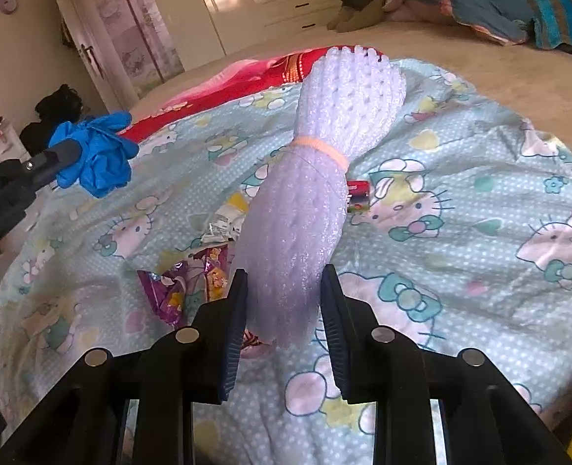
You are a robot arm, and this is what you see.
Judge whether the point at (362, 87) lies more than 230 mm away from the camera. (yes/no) No.
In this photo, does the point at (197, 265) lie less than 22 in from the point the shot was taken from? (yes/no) Yes.
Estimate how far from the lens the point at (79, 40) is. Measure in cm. Roughly 179.2 cm from the viewpoint.
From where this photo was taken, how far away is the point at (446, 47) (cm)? Maybe 69.4 cm.
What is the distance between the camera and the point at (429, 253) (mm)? Looks like 235 mm.
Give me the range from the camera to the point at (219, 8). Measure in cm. I'd estimate 203.4 cm.
